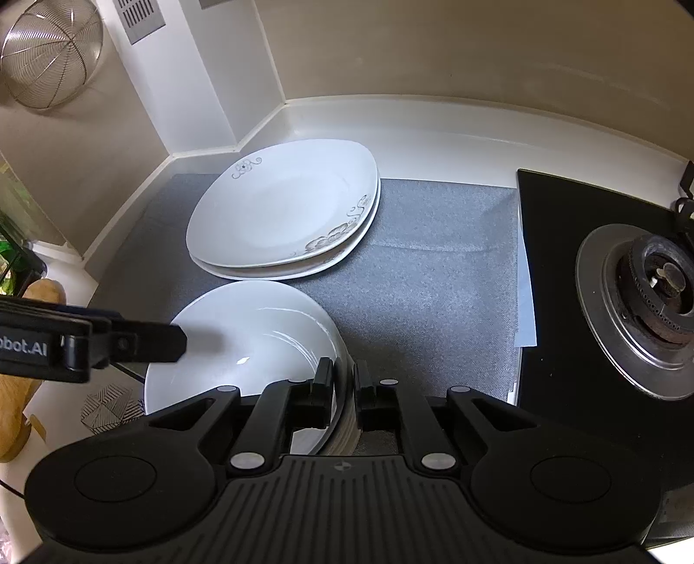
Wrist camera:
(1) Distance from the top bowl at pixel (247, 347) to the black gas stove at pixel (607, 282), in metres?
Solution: 0.303
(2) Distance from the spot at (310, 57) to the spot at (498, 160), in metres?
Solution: 0.305
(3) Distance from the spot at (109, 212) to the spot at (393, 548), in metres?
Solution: 0.512
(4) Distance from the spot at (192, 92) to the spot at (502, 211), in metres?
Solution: 0.404
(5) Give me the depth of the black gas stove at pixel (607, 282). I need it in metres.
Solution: 0.228
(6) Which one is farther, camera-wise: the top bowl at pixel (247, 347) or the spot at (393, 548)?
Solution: top bowl at pixel (247, 347)
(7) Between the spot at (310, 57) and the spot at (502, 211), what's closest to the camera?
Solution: spot at (502, 211)
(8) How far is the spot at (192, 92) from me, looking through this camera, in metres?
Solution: 0.333
